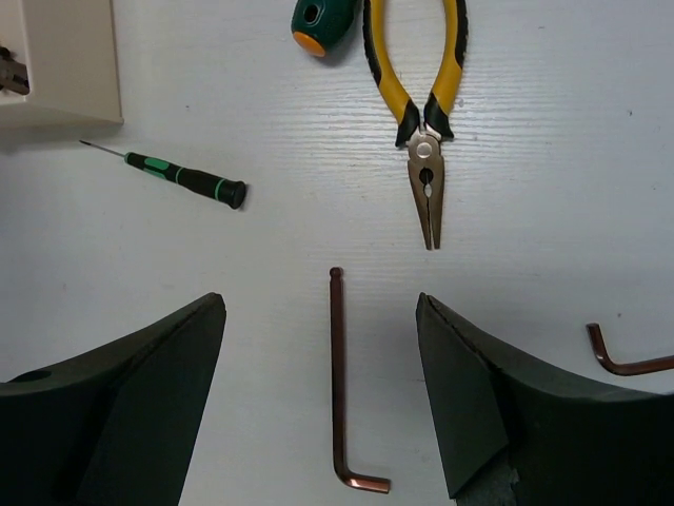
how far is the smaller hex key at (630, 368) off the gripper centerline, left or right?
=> right by 17.8 centimetres
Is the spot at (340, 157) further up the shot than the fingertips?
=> yes
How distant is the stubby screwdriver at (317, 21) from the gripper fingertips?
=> 17.2 centimetres
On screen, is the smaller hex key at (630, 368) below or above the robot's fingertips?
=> below
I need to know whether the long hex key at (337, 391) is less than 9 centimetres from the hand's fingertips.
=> no
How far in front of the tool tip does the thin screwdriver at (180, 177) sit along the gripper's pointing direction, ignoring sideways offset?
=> 14.5 centimetres
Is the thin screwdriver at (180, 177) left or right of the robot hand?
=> left
